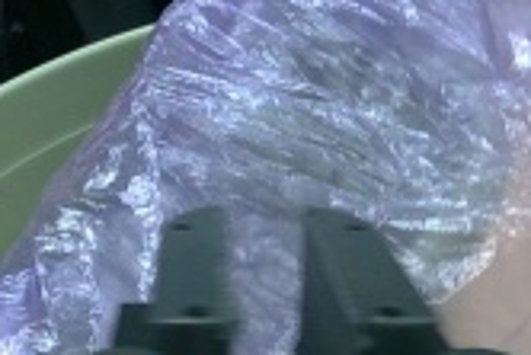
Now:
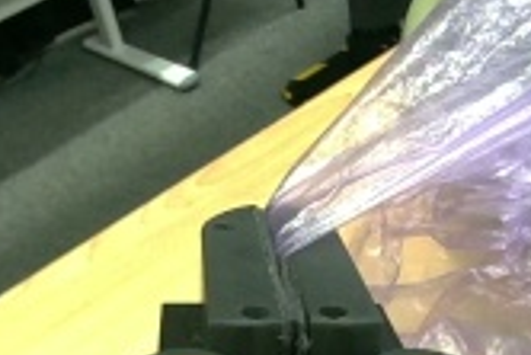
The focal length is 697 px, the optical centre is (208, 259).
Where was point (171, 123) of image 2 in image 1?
out of view
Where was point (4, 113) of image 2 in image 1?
out of view
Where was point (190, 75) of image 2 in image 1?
hidden
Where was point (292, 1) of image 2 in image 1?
hidden
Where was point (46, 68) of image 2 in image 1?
out of view
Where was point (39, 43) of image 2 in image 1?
out of view
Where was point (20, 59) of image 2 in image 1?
out of view
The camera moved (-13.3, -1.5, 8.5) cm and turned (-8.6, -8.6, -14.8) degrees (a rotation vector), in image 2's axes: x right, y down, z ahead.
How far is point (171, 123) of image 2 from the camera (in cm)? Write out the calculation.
Match in image 1: out of view, so can't triangulate
Depth ~ 176.4 cm
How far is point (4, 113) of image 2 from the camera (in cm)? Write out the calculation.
Match in image 1: out of view, so can't triangulate
Depth ~ 197.9 cm
